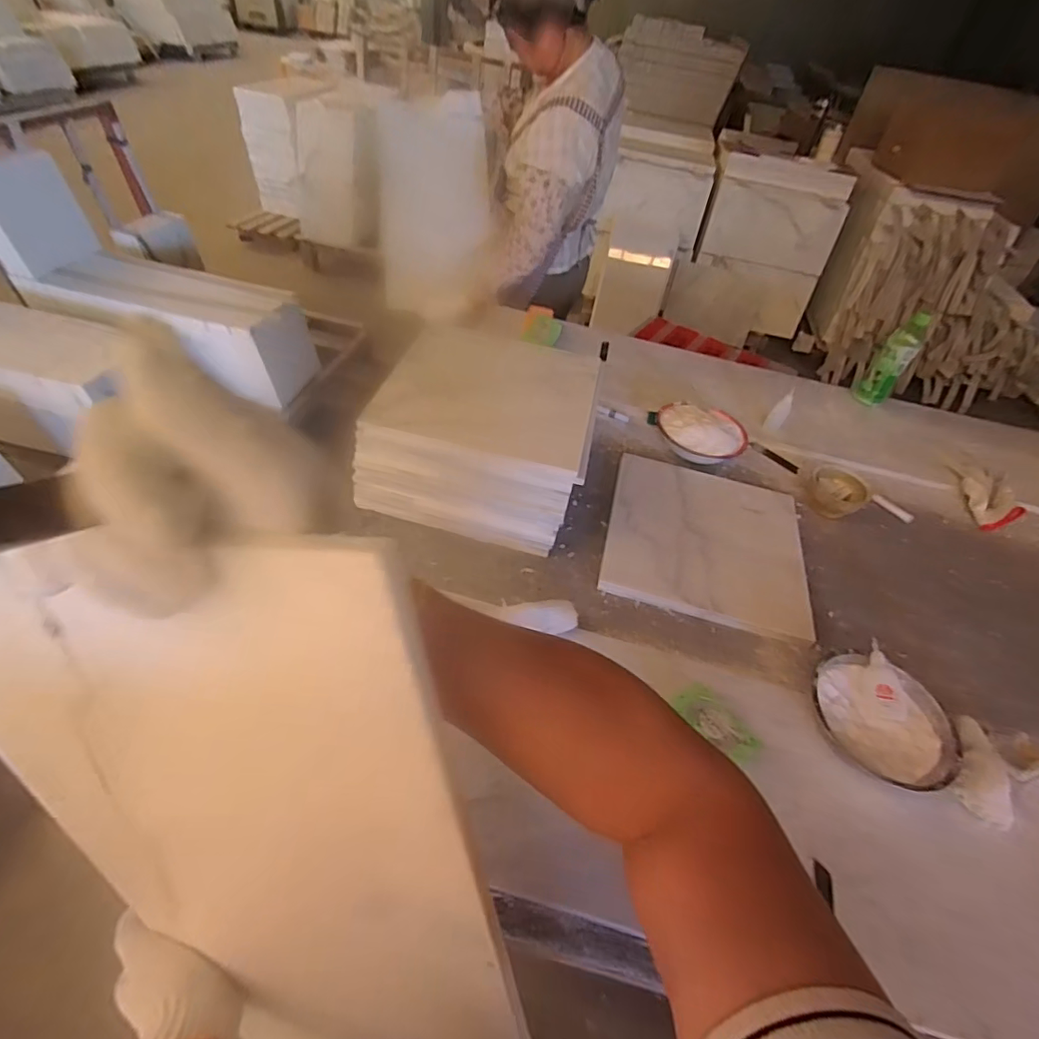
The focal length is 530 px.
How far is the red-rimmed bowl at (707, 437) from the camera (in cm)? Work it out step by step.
Opposite edges: (655, 424), (748, 442)
Physical size ≈ 18.2 cm
Apparent size = sqrt((748 - 655)^2 + (442 - 424)^2) = 95 px
Distance = focal length * physical size / apparent size = 530 * 18.2 / 95 = 101.5 cm
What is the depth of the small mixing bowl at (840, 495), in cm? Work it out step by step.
Opposite edges: (801, 492), (870, 492)
Physical size ≈ 12.4 cm
Apparent size = 870 - 801 = 69 px
Distance = focal length * physical size / apparent size = 530 * 12.4 / 69 = 95.2 cm
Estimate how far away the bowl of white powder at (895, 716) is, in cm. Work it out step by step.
Opposite edges: (824, 661), (948, 784)
Physical size ≈ 21.4 cm
Apparent size = sqrt((948 - 824)^2 + (784 - 661)^2) = 175 px
Distance = focal length * physical size / apparent size = 530 * 21.4 / 175 = 64.8 cm
